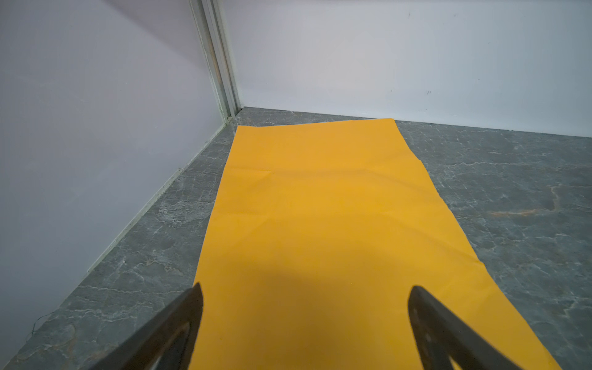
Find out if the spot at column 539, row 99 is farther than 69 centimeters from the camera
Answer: no
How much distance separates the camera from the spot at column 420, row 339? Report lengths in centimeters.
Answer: 7.6 centimeters
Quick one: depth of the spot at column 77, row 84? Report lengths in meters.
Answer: 0.216 meters
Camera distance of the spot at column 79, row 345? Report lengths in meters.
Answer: 0.168 meters
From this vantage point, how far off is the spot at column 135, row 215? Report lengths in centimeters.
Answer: 27.0 centimeters
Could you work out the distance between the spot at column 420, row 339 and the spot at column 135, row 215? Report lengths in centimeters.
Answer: 32.2 centimeters
